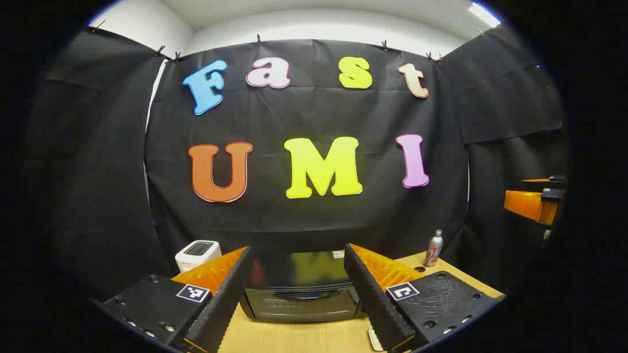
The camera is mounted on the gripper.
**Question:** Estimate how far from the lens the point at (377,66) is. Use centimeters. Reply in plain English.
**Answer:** The point at (377,66) lies at roughly 78.2 cm from the camera.

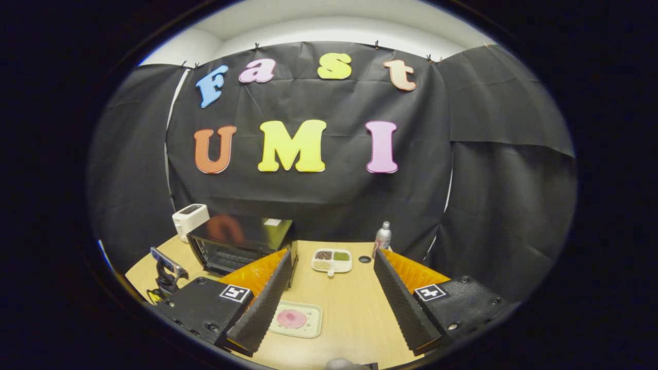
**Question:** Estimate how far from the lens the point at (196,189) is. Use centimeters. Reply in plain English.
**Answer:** The point at (196,189) lies at roughly 77.4 cm from the camera.

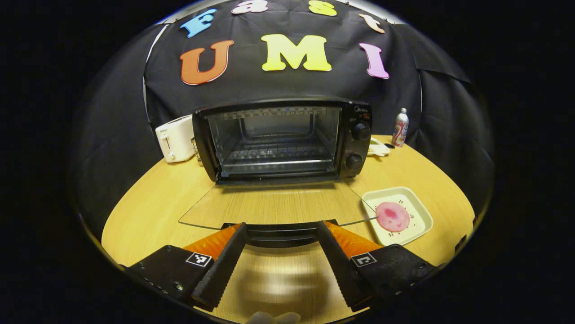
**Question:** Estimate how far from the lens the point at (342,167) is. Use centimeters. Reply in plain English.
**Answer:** The point at (342,167) lies at roughly 26.6 cm from the camera.

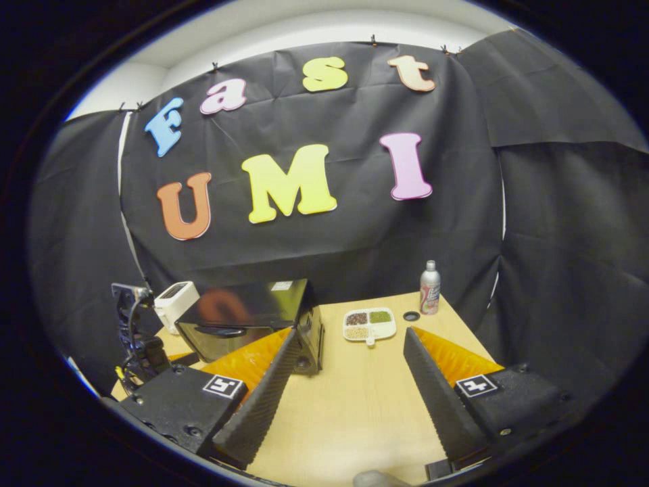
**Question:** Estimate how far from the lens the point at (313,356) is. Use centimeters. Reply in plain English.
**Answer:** The point at (313,356) lies at roughly 41.1 cm from the camera.

